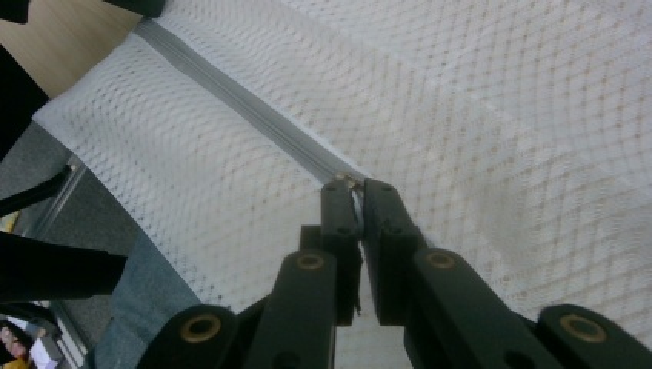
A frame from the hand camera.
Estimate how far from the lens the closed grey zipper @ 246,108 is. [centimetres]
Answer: I'd estimate 19 cm.
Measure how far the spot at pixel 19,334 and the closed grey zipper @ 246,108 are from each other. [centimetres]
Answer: Somewhere around 149 cm.
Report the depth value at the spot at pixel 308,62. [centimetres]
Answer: It's about 18 cm away.
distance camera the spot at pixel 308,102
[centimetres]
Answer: About 18 cm.
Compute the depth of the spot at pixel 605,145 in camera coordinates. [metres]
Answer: Roughly 0.13 m from the viewpoint.
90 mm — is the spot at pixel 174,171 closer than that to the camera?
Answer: No.
